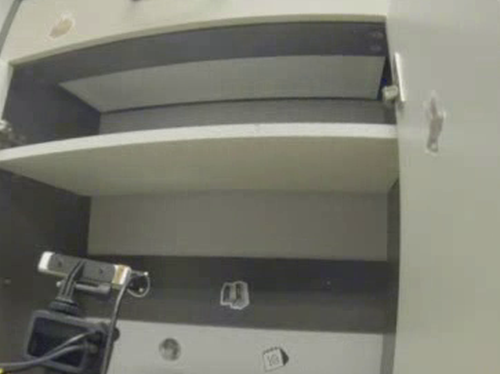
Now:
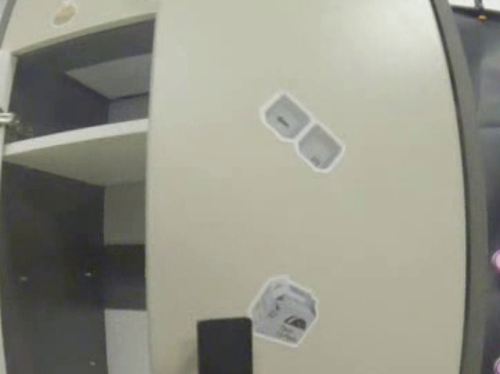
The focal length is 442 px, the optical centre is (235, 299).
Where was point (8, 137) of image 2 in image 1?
[1, 144]
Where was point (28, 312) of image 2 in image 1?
[10, 315]
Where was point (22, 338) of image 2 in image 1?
[3, 340]
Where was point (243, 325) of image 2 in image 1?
moved
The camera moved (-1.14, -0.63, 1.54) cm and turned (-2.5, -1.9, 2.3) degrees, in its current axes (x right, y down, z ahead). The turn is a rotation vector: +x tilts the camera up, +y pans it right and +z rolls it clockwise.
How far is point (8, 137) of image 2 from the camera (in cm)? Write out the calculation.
Match in image 1: (1, 144)
Lens distortion: too large to triangulate
Estimated depth ~ 45.4 cm
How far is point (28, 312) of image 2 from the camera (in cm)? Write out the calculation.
Match in image 1: (10, 315)
Lens distortion: too large to triangulate
Estimated depth ~ 53.5 cm
